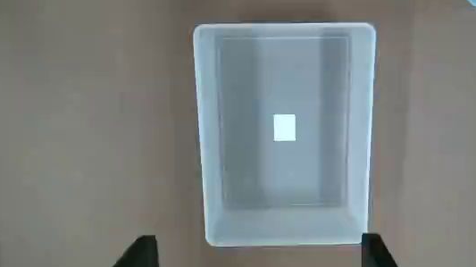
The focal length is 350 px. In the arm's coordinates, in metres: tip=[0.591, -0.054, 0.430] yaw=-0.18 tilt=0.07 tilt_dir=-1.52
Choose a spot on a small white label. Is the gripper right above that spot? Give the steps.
Small white label: at (285, 127)
Going straight down, the gripper lands at: (273, 101)
Offset right in the picture ≈ 0.019 m
Offset up in the picture ≈ -0.043 m
Picture right, in the arm's axes = (cos(yaw), sin(yaw)) = (cos(-0.18), sin(-0.18)) = (0.984, -0.179)
Picture up, in the arm's axes = (-sin(yaw), cos(yaw)) = (0.179, 0.984)
Move = offset right × picture right + offset up × picture up = 0.019 × (0.984, -0.179) + (-0.043) × (0.179, 0.984) = (0.011, -0.046) m
Target = tip + move = (0.591, -0.054) + (0.011, -0.046) = (0.602, -0.100) m
Length of the move = √(0.011² + (-0.046)²) = 0.047 m
Lined up (within 0.02 m)? 0.047 ≥ 0.02, so no
